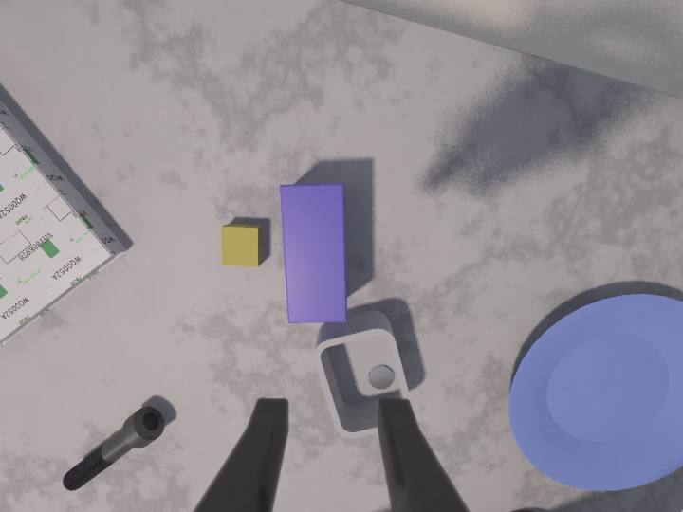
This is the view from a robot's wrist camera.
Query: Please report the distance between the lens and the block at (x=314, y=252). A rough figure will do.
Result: 22 centimeters
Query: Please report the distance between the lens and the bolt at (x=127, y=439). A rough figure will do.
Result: 28 centimeters
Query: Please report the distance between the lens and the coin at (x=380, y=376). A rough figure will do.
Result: 30 centimeters
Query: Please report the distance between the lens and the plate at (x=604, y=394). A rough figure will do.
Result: 30 centimeters
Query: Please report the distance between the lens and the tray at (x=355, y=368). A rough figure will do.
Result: 30 centimeters
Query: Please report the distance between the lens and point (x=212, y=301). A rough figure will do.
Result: 29 centimeters
